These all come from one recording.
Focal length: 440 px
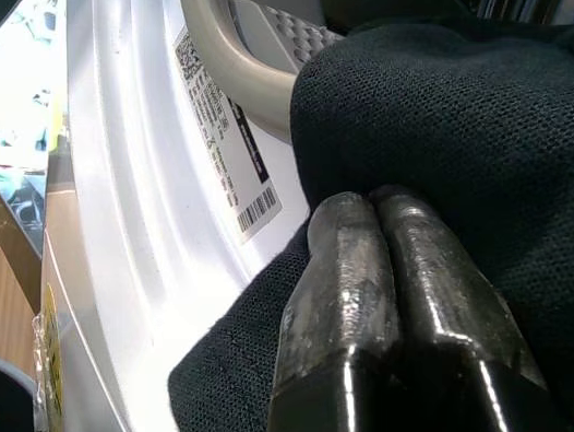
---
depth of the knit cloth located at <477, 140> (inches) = 3.0
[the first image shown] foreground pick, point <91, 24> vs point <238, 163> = point <238, 163>
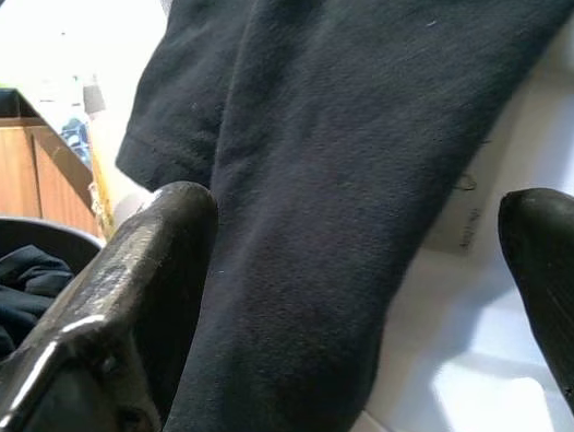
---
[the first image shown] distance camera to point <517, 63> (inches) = 3.3
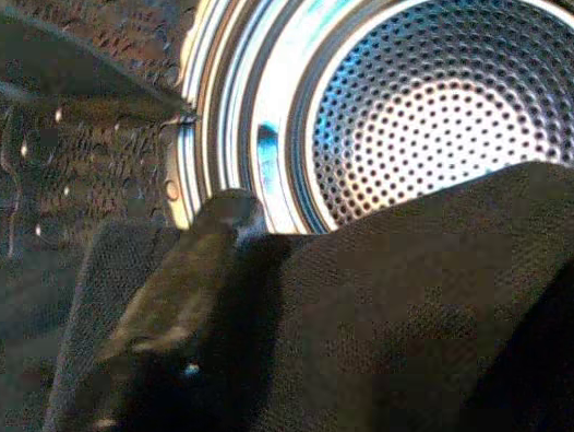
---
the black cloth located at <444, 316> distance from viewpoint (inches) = 2.4
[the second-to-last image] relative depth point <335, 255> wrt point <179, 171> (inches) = -2.0
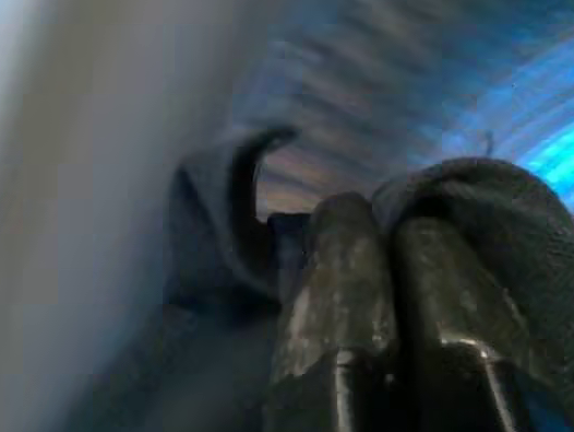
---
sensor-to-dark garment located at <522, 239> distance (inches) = 2.9
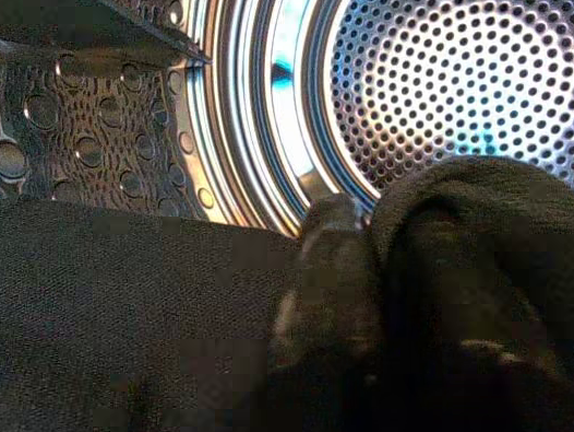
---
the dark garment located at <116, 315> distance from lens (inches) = 3.5
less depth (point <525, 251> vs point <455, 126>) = point <525, 251>
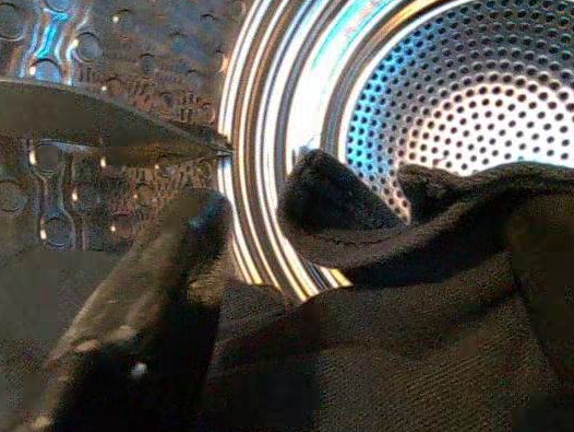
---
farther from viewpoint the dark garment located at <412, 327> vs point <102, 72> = point <102, 72>
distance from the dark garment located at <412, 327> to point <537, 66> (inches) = 17.5
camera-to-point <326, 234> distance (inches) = 4.4
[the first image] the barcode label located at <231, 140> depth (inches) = 6.2
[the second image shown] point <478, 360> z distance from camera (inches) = 3.8
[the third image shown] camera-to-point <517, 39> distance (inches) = 17.1
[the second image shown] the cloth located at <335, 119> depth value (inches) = 4.5
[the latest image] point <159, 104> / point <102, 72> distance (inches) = 3.2
